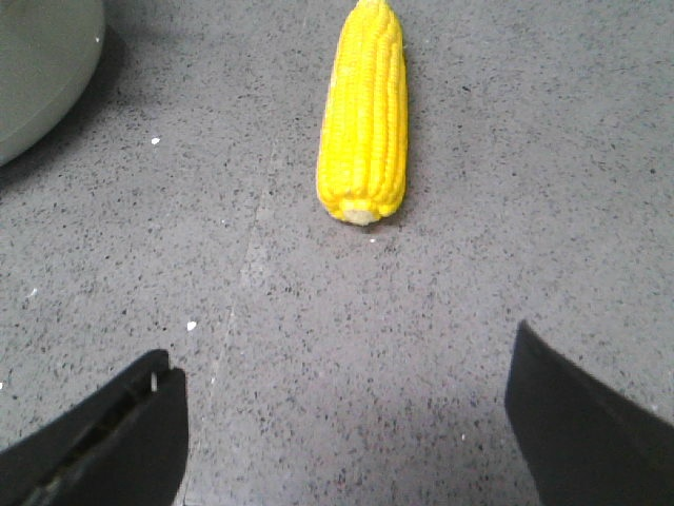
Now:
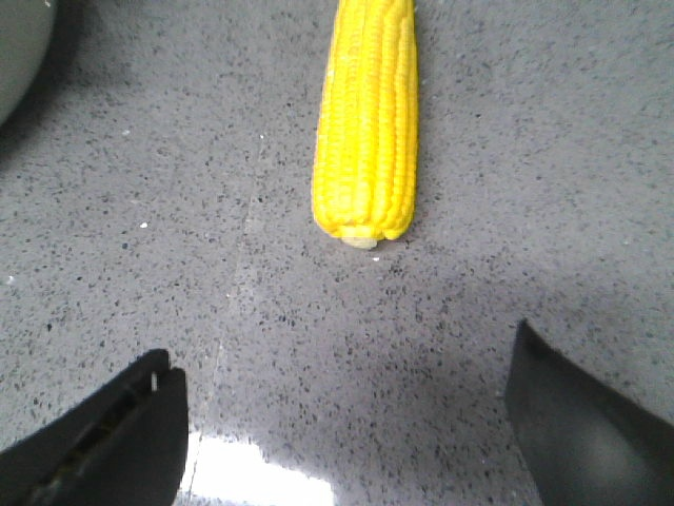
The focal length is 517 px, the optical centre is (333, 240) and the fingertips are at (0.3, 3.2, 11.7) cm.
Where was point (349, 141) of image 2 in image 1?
[348, 129]
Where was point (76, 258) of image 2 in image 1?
[106, 241]
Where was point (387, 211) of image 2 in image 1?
[380, 184]
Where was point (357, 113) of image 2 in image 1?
[355, 108]
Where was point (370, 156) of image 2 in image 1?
[366, 140]
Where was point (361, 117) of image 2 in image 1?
[359, 111]
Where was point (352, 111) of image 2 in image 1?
[351, 107]
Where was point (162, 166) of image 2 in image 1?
[186, 166]
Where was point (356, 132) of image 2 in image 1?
[354, 122]
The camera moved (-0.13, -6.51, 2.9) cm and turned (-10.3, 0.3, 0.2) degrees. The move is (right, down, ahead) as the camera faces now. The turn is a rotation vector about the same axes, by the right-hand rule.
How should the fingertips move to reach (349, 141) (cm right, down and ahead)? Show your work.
In image 1: (348, 129)
Lens distortion: small
Without the rotation = (348, 129) rotated by (10.3, -0.3, -0.2) degrees = (345, 27)
Disparity in y = 27 - 141 = -114 px
Pixels from centre = 27 - 240 = -213 px
Depth = (focal length * move down - pixels from centre * move ahead) / disparity = (517 * (-6.51) - (-213) * 2.9) / (-114) = (-3365.67 - (-617.7)) / (-114) = -2747.97 / (-114) = 24.1 cm
Right of the camera = (x - centre x) * depth / focal length = (349 - 333) * 24.1 / 517 = 0.7 cm
Down from the camera = (y - centre y) * depth / focal length = (141 - 240) * 24.1 / 517 = -4.6 cm
From the fingertips = (right, down, depth) - fingertips = (0.7, -4.6, 24.1) - (0.3, 3.2, 11.7) = (0.4, -7.8, 12.4) cm
Would closing now pinch that exact spot? no
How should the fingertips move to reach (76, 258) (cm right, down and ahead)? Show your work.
In image 1: (106, 241)
Lens distortion: small
Without the rotation = (106, 241) rotated by (10.3, -0.3, -0.2) degrees = (99, 148)
Disparity in y = 148 - 258 = -110 px
Pixels from centre = 148 - 240 = -92 px
Depth = (focal length * move down - pixels from centre * move ahead) / disparity = (517 * (-6.51) - (-92) * 2.9) / (-110) = (-3365.67 - (-266.8)) / (-110) = -3098.87 / (-110) = 28.2 cm
Right of the camera = (x - centre x) * depth / focal length = (76 - 333) * 28.2 / 517 = -14.0 cm
Down from the camera = (y - centre y) * depth / focal length = (258 - 240) * 28.2 / 517 = 1.0 cm
From the fingertips = (right, down, depth) - fingertips = (-14.0, 1.0, 28.2) - (0.3, 3.2, 11.7) = (-14.3, -2.2, 16.5) cm
Would closing now pinch that exact spot? no
